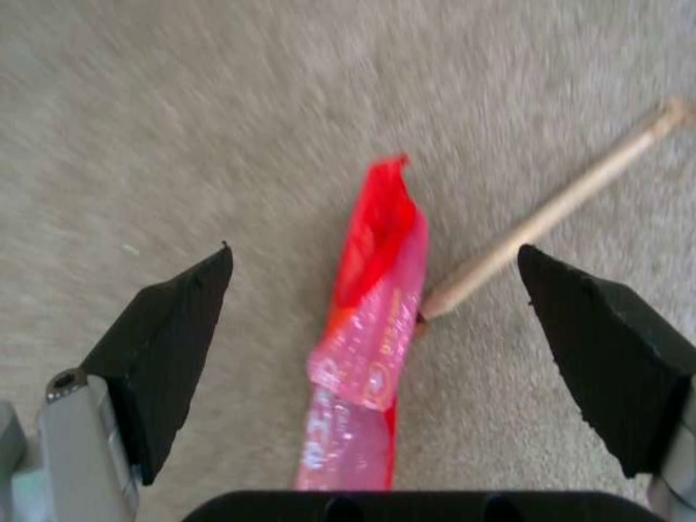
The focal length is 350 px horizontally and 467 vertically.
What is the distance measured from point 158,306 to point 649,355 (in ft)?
0.373

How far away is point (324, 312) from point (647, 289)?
211 millimetres

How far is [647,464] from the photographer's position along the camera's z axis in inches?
2.98

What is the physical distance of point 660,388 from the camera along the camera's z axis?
7.2cm

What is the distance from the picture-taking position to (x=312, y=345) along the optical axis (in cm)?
21.7

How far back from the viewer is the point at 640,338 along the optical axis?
0.077 meters

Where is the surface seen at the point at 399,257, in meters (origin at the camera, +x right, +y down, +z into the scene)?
(0.028, -0.001, 0.188)

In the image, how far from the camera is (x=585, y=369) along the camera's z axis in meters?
0.094

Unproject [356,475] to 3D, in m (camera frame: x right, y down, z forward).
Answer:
(0.005, 0.085, 0.185)

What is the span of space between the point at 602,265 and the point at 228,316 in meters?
0.245

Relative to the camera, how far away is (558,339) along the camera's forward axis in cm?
10.4

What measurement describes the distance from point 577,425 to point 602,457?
18 millimetres

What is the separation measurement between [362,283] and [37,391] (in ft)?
0.666

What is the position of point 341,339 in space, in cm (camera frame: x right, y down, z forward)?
(-0.3, 3.1, 18.1)

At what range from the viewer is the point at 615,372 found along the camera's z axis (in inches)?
3.29

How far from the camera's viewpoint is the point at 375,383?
0.594ft

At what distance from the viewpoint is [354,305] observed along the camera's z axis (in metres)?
0.182
